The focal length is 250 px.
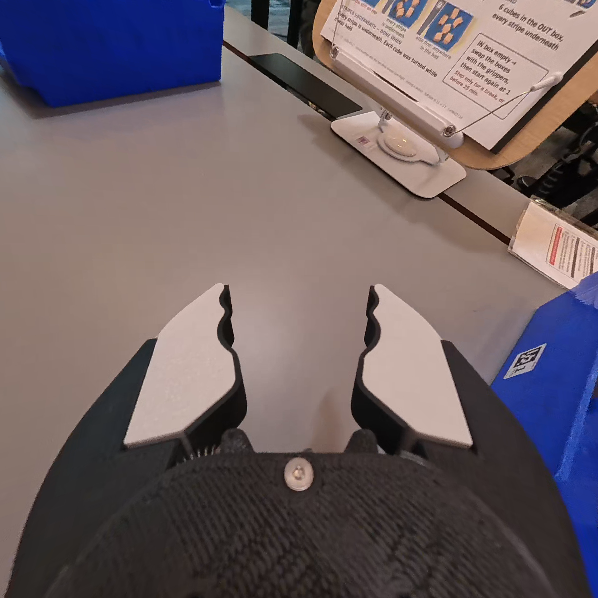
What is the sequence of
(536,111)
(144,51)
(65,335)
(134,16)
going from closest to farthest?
(65,335)
(536,111)
(134,16)
(144,51)

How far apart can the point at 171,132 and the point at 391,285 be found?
14.17 inches

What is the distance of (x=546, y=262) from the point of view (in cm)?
37.0

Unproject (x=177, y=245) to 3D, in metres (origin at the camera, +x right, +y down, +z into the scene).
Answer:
(-0.124, -0.055, 0.257)

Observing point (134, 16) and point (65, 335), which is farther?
point (134, 16)

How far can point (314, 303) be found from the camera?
0.839ft

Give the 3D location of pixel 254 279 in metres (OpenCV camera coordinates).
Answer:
(-0.045, -0.020, 0.255)

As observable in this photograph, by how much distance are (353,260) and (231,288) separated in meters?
0.144

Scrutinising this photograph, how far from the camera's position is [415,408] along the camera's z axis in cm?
6.6

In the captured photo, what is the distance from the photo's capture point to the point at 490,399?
6.9 centimetres

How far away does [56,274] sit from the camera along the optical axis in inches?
8.52

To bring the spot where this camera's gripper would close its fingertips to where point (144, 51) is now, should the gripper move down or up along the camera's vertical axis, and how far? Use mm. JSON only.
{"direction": "up", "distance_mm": 332}

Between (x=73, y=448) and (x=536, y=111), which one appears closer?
(x=73, y=448)

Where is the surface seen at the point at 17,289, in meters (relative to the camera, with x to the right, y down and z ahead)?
(-0.229, -0.007, 0.204)

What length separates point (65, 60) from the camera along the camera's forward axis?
0.299 metres

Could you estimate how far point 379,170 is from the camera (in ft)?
1.339

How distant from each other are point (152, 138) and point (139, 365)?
37.5cm

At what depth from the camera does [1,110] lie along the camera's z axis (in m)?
0.302

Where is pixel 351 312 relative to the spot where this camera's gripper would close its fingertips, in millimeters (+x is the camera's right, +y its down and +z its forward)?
(54, 21, 114)

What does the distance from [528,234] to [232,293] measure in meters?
0.465

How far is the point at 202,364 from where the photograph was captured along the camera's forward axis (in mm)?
79

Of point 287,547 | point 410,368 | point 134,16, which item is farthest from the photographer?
point 134,16

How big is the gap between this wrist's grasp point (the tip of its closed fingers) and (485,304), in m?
0.274

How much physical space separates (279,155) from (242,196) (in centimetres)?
11.3

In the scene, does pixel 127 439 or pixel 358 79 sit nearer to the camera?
pixel 127 439

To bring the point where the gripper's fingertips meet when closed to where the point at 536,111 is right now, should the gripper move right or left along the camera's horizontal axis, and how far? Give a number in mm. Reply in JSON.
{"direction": "right", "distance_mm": 238}

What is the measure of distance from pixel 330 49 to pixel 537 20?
0.229 metres
